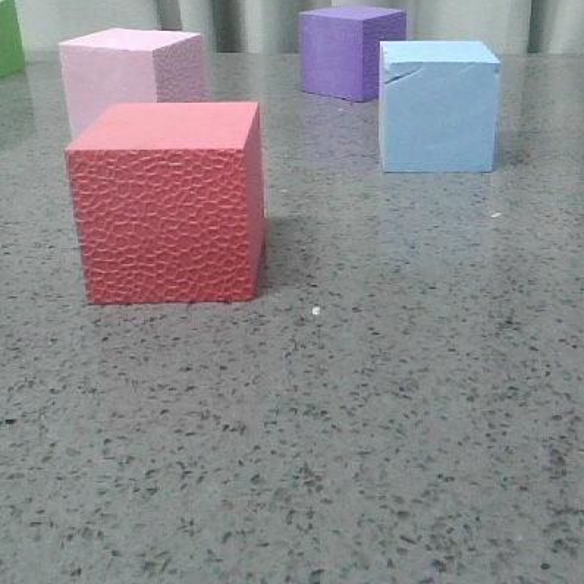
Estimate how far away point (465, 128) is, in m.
0.381
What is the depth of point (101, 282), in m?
0.261
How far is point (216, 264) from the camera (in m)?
0.260
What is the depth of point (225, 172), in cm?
24.7
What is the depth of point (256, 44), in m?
0.716
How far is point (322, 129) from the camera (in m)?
0.559
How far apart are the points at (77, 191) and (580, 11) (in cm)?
56.7
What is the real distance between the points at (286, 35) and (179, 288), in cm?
51.4
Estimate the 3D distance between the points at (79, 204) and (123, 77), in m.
0.183
